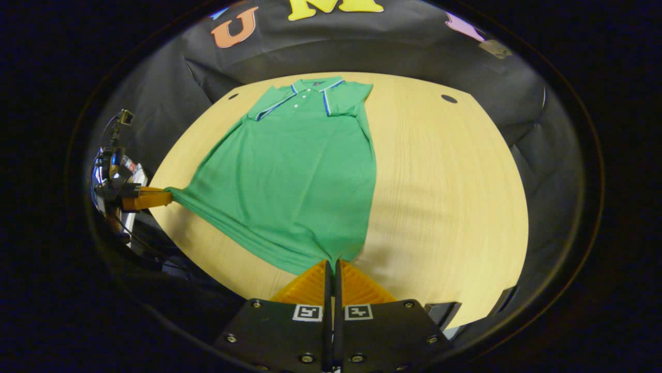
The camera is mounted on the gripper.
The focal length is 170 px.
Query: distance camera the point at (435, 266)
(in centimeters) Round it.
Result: 16 centimeters, roughly.
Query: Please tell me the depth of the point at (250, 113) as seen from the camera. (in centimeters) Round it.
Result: 37 centimeters, roughly.
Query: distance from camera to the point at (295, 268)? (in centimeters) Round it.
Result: It's about 18 centimeters away.
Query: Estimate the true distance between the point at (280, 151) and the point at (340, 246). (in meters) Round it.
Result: That's roughly 0.22 meters.
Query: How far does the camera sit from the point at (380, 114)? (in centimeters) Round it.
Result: Somewhere near 31 centimeters.
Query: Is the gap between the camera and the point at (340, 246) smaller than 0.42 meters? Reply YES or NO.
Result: YES
